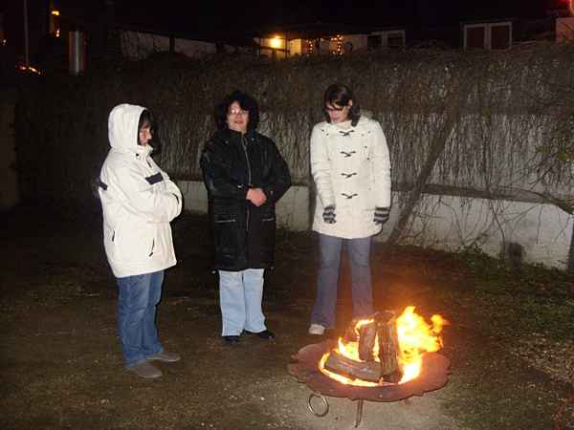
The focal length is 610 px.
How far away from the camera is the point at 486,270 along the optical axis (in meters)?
7.23

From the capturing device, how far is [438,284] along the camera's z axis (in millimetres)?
6797

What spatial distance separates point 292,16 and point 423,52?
1838cm

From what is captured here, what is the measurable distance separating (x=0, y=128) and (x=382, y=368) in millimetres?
11063

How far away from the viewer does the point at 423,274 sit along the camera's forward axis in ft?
23.5

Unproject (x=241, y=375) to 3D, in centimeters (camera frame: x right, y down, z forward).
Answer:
(-33, 116, 438)

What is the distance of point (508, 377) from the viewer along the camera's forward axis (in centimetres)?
433

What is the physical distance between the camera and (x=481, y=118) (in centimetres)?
754

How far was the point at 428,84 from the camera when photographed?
780 cm

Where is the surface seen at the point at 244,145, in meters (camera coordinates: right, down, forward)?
(-0.34, -0.55, 4.80)

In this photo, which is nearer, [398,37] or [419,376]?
[419,376]

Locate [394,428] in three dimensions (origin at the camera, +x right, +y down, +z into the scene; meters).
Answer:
(0.64, 1.26, 3.59)

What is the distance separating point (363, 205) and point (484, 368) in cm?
153

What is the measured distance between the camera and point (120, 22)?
64.6 feet

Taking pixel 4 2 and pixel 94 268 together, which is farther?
pixel 4 2

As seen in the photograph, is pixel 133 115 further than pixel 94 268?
No

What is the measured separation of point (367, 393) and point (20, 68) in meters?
12.2

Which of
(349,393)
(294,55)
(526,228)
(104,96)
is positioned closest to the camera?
(349,393)

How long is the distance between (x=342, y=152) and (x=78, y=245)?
556cm

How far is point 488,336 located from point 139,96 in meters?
7.58

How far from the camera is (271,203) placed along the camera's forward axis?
16.1ft

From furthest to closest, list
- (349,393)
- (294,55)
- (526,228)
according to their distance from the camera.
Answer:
(294,55), (526,228), (349,393)

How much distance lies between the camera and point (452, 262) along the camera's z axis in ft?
24.8
